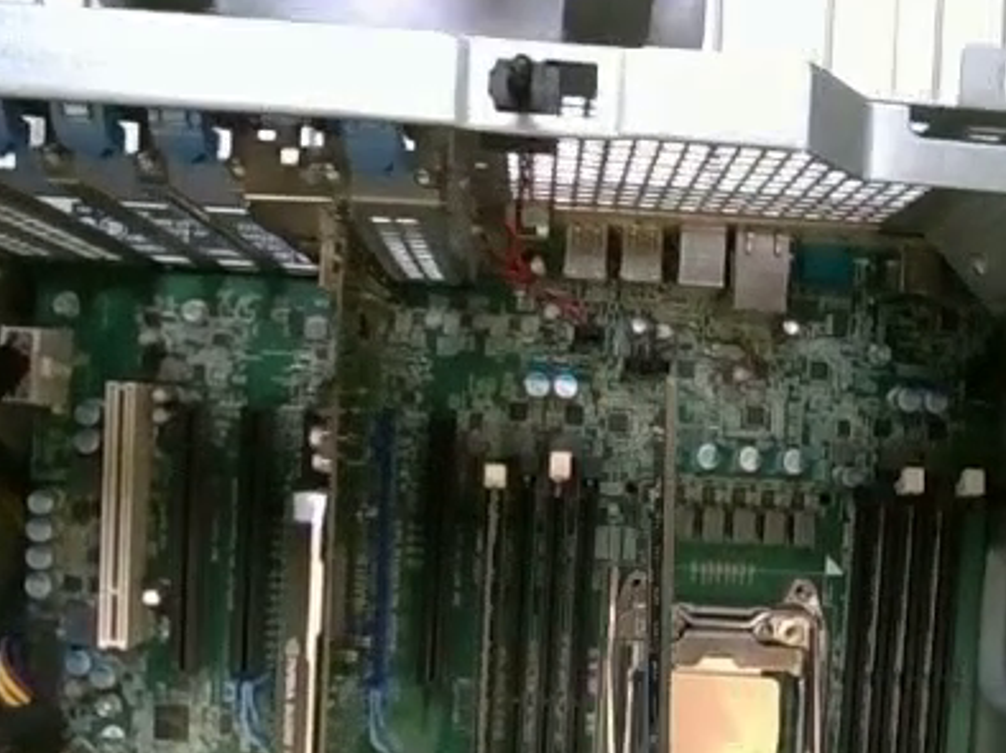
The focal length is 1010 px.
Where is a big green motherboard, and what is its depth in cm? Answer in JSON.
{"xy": [363, 529], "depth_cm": 29.9}
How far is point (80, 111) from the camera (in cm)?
20.7
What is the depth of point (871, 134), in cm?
20.2
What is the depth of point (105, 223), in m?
0.266
